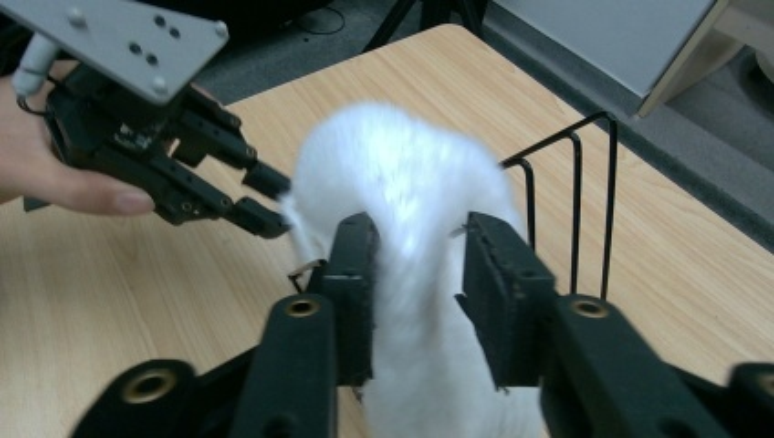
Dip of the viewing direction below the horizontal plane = 57°
